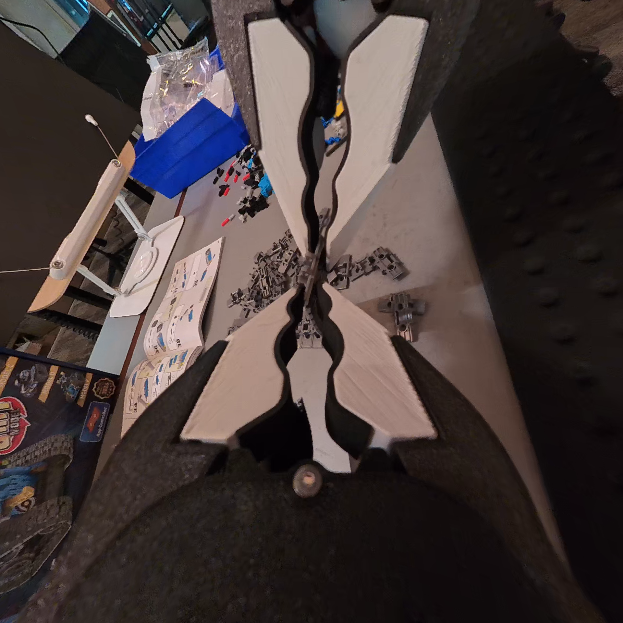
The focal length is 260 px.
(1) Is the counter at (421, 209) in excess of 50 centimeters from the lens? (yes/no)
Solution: No.
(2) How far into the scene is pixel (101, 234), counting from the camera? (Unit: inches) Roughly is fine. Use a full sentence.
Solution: Pixel (101, 234) lies at roughly 112 inches from the camera.
